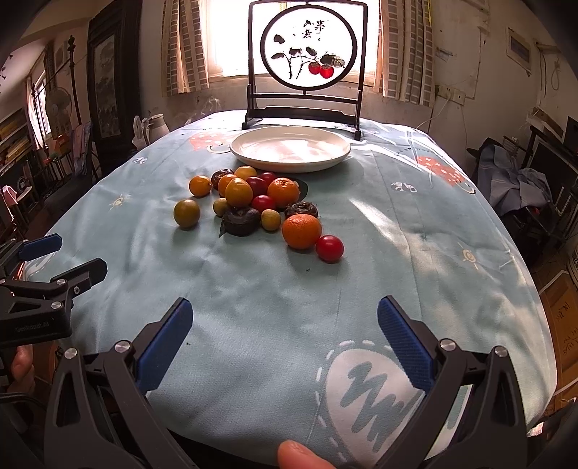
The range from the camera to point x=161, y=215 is 12.0 inches.
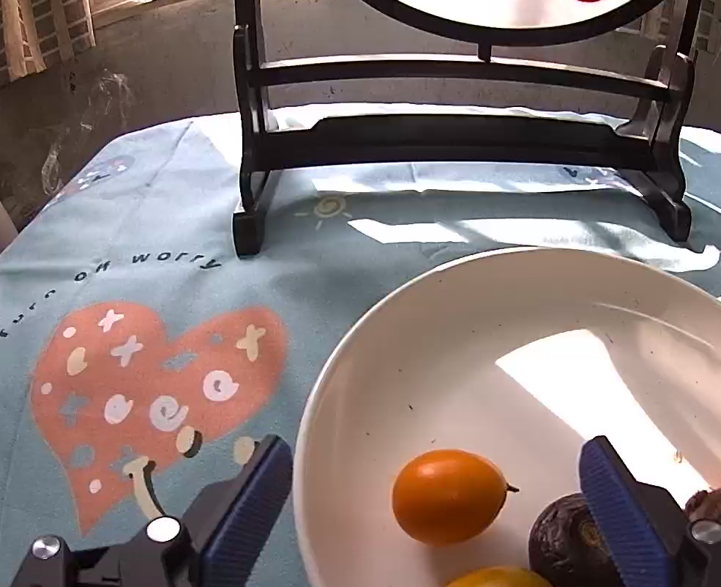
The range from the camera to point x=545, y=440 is 7.1 inches.
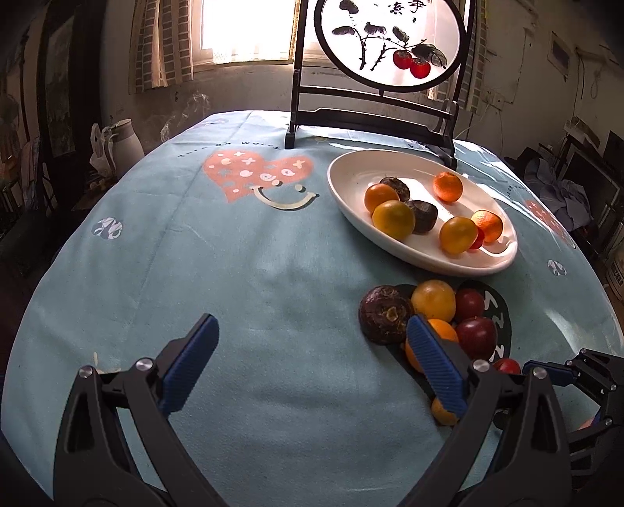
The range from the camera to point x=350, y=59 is 14.1 inches.
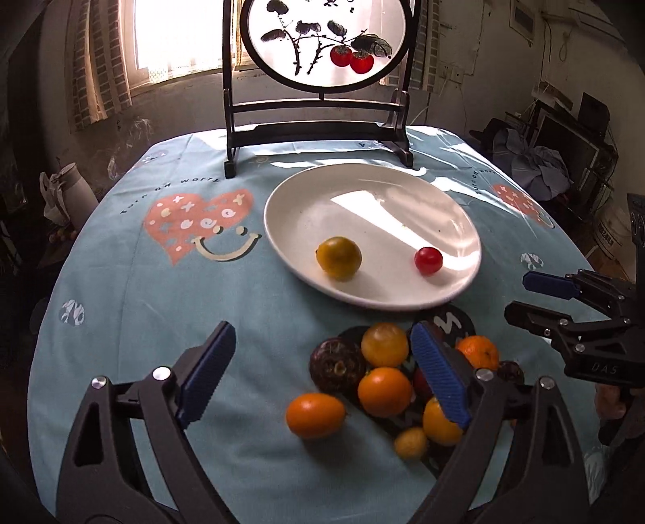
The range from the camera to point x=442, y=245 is 11.0 inches.
